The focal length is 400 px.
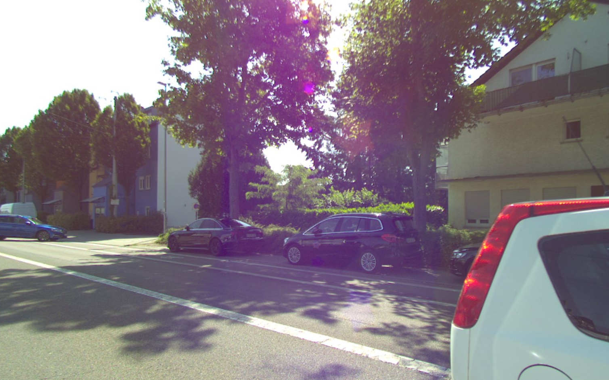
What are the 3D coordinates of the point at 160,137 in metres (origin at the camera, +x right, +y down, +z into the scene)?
(-12.47, -4.44, 35.29)

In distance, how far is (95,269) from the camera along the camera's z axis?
1068 cm

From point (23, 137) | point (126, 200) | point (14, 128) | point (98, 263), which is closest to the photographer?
point (98, 263)

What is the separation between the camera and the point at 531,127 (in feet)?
58.0

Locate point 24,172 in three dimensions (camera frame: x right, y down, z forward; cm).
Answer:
(-3216, -190, 4682)

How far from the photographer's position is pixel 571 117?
16.5 metres

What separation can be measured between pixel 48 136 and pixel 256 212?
2418cm

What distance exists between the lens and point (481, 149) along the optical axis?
19.4m

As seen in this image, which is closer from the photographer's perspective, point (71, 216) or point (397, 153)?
point (397, 153)

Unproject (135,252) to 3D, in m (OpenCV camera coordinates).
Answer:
(-7.38, 2.66, 17.62)

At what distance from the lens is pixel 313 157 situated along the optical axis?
3626cm

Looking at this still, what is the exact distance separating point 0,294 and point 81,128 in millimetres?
35776

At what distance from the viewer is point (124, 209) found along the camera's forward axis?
3692cm

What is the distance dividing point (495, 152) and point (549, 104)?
10.9 ft

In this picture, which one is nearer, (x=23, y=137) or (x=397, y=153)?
(x=397, y=153)

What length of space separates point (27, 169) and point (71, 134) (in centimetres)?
1474

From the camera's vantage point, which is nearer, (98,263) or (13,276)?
(13,276)

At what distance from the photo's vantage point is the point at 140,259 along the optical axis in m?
13.6

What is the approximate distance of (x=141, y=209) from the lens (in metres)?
36.5

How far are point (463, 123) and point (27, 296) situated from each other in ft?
36.8

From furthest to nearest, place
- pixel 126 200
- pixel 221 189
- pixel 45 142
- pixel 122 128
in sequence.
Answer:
1. pixel 45 142
2. pixel 126 200
3. pixel 122 128
4. pixel 221 189

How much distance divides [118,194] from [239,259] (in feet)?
86.6

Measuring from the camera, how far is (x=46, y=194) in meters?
47.7
